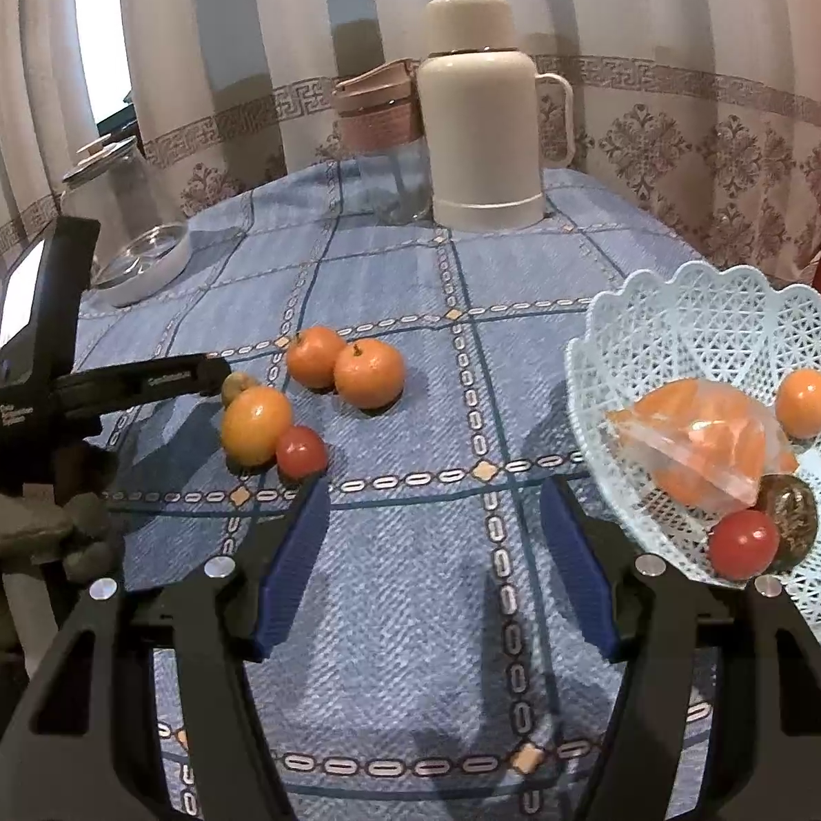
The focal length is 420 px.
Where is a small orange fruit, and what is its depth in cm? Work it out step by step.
Location: (368, 371)
Opposite edges: (333, 374), (404, 374)
Span in the image = 404 - 333 = 71 px
Actual span ~ 3.8 cm
Distance from the camera = focal length * actual span / span in the image = 420 * 3.8 / 71 = 22.5 cm
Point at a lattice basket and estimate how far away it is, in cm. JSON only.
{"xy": [751, 331], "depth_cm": 20.4}
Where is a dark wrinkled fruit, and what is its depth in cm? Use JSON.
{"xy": [786, 498], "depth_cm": 12.3}
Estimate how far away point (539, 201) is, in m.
0.40
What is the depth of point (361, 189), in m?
0.51
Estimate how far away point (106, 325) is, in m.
0.38
